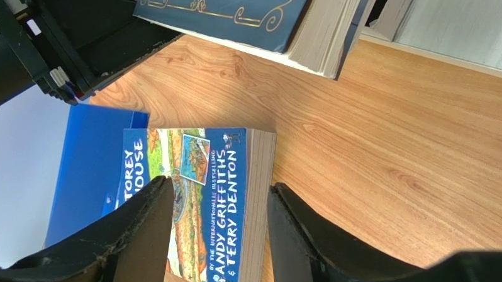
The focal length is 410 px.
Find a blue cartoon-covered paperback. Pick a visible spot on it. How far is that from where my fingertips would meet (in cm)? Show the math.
Where the fingertips would meet: pixel (216, 190), depth ≈ 14.9 cm
Blue cartoon-covered paperback: pixel (196, 155), depth ≈ 34.7 cm
Forward = object depth − fingertip depth = 34.7 − 14.9 = 19.8 cm
Right of the fingertips ≈ -1.7 cm
Down from the fingertips ≈ -0.7 cm
Distance = √(forward² + right² + down²) = √(19.8² + (-1.7)² + (-0.7)²) = 19.9 cm
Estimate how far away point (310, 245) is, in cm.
8.7
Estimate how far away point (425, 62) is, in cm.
24.1
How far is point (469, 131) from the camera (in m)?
0.218
